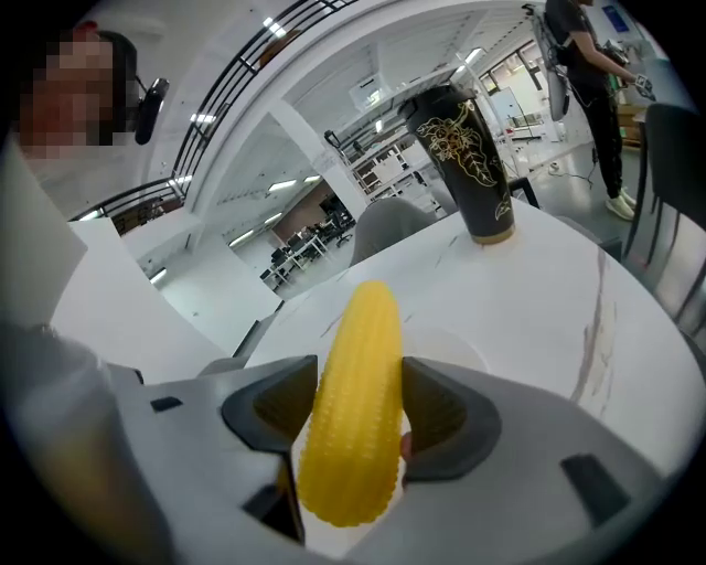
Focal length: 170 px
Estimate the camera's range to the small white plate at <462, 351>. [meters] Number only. 0.12
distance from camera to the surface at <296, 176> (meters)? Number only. 4.47
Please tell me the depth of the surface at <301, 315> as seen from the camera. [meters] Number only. 0.41
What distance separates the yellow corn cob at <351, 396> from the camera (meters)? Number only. 0.07
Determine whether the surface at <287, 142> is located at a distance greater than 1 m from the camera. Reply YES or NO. YES
